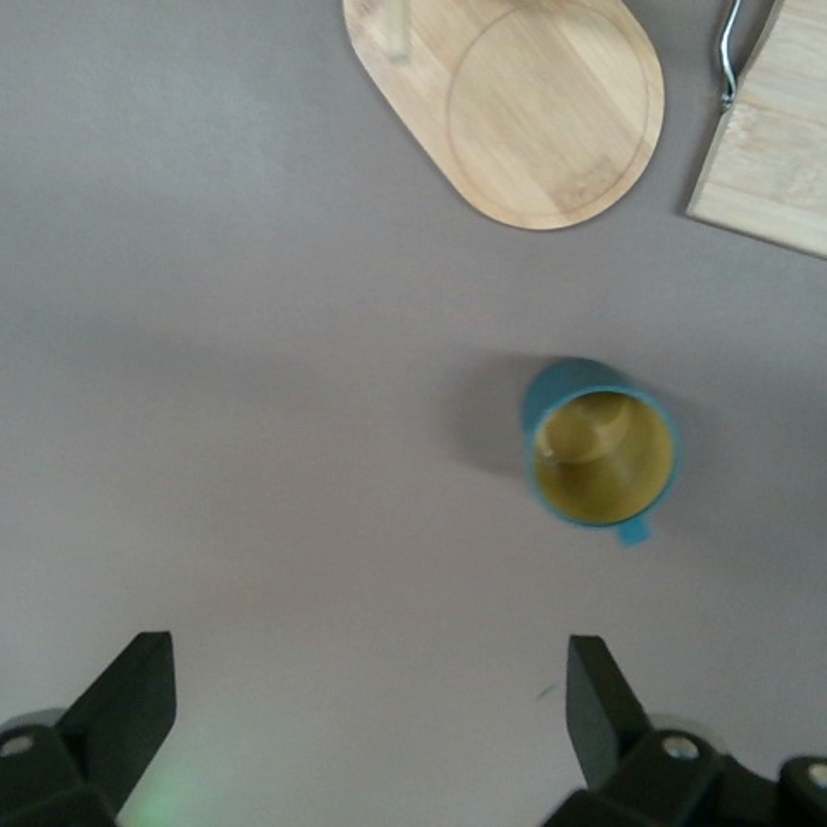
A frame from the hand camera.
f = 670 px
What is the fingertip distance to the dark teal cup at (x=600, y=455)?

The fingertips are 0.323 m from the dark teal cup at (x=600, y=455).

